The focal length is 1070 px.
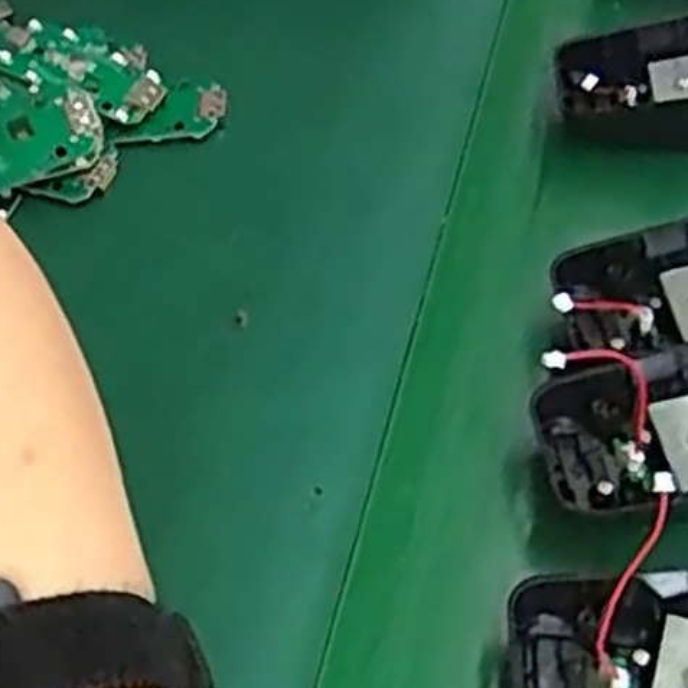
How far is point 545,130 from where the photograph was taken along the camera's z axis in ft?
1.334

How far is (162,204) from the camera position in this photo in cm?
37.8

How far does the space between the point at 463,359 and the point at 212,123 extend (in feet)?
0.428

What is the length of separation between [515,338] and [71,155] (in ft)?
0.544

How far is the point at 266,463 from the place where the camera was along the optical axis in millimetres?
316

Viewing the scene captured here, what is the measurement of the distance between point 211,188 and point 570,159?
0.130 meters

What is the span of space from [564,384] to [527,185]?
0.102 metres

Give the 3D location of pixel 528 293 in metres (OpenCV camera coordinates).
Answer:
(0.059, -0.017, 0.358)

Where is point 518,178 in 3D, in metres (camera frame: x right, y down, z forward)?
(0.062, -0.060, 0.395)

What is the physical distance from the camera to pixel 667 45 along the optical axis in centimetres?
40.7

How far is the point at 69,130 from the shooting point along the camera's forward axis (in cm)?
37.2

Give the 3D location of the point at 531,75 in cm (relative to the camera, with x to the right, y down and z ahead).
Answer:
(7.2, -10.5, 42.7)

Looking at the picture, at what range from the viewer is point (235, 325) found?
0.344 metres

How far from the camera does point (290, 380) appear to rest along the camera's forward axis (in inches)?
13.07

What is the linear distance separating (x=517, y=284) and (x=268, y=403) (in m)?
0.093

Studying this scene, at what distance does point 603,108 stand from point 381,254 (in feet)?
0.318

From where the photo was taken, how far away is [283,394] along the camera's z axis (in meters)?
0.329

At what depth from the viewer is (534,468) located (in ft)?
1.066
